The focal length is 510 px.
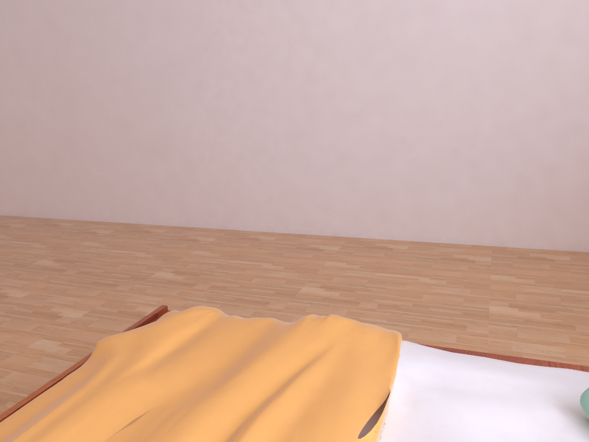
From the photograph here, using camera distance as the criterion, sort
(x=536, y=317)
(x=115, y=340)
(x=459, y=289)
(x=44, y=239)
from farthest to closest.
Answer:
(x=44, y=239) > (x=459, y=289) > (x=536, y=317) > (x=115, y=340)

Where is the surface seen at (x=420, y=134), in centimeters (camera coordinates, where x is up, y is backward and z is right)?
(48, -282, 69)

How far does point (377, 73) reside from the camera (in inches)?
111

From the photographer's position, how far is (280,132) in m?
3.11

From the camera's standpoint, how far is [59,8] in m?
3.46

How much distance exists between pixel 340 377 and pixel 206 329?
0.42 m

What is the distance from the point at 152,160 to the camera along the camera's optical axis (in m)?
3.51

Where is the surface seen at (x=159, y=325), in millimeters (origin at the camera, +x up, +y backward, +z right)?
(-264, -1290, -343)

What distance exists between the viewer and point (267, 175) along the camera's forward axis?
3219 millimetres

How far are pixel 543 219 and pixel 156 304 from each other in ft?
6.61

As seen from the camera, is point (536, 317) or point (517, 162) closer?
point (536, 317)

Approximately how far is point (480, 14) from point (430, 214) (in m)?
1.07

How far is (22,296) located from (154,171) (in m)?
1.33

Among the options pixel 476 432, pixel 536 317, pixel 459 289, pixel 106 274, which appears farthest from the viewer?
pixel 106 274

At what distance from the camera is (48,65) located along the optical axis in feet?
11.9

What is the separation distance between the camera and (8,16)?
3.64m

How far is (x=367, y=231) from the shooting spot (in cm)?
307

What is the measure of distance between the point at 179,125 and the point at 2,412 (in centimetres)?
219

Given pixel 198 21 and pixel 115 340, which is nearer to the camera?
pixel 115 340

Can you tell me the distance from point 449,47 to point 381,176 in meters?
0.77

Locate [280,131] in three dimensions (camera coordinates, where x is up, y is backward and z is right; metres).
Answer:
(0.55, -3.11, -0.08)

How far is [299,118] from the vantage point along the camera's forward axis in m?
3.05

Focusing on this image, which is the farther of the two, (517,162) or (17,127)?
(17,127)
